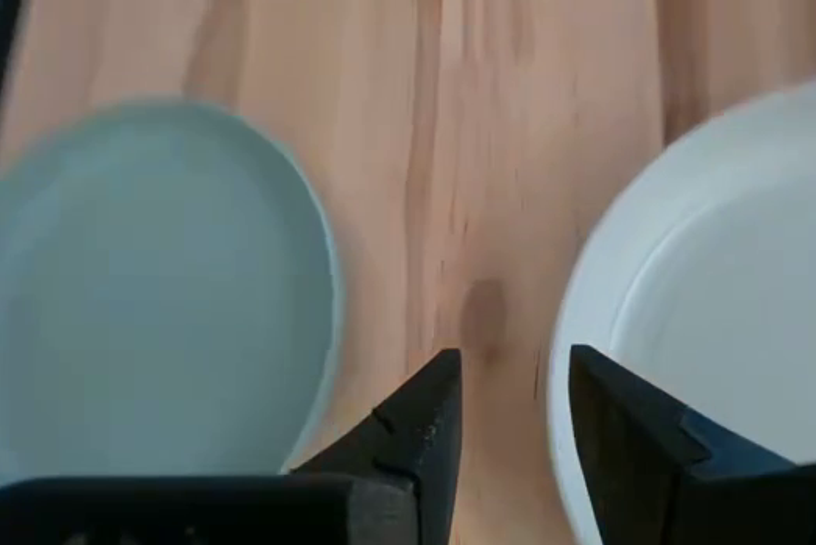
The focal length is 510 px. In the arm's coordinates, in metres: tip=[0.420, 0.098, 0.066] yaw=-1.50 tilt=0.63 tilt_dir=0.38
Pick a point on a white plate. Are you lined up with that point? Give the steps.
White plate: at (762, 289)
Where the gripper would land, going straight down: (543, 382)
Error right in the image ≈ 0.075 m
Error up in the image ≈ 0.031 m
Image right, in the arm's axes = (cos(yaw), sin(yaw)) = (cos(-1.50), sin(-1.50)) = (0.071, -0.997)
Image up, in the arm's axes = (-sin(yaw), cos(yaw)) = (0.997, 0.071)
Move = error right * image right + error up * image up = 0.075 * (0.071, -0.997) + 0.031 * (0.997, 0.071) = (0.036, -0.073) m
New position = tip + move = (0.420, 0.098) + (0.036, -0.073) = (0.456, 0.025) m
Distance to move = sqrt(0.036^2 + (-0.073)^2) = 0.081 m
Lined up (within 0.02 m)? 0.081 >= 0.02, so no
